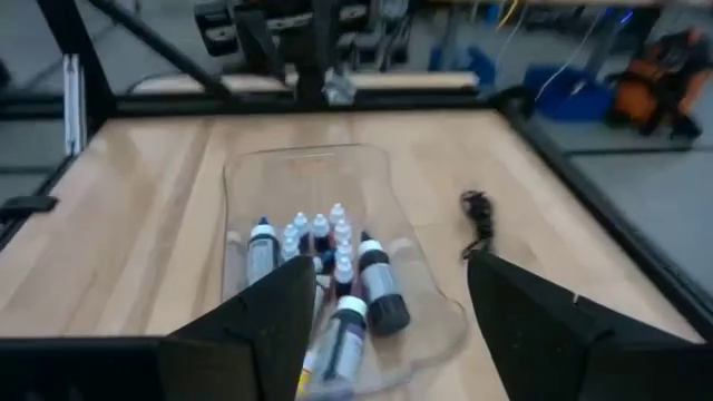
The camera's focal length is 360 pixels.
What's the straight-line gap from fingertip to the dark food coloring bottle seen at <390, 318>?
The fingertips are 21.1 cm from the dark food coloring bottle seen at <390, 318>.
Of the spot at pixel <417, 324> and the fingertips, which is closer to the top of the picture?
The fingertips are closer to the top edge than the spot at pixel <417, 324>.
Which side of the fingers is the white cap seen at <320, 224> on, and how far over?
Roughly 5.1 cm to the left for the white cap seen at <320, 224>.
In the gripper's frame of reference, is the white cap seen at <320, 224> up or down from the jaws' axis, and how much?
For the arm to point straight at the white cap seen at <320, 224>, its up/down shift in the gripper frame is 10.0 cm down.
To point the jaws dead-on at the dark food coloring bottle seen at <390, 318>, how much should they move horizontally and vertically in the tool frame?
The in-plane displacement from the gripper axis to the dark food coloring bottle seen at <390, 318> amounts to 1.7 cm to the right and 14.1 cm down.
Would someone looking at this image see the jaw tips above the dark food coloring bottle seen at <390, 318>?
Yes.
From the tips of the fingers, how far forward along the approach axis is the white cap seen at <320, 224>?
25.8 cm along the approach axis.
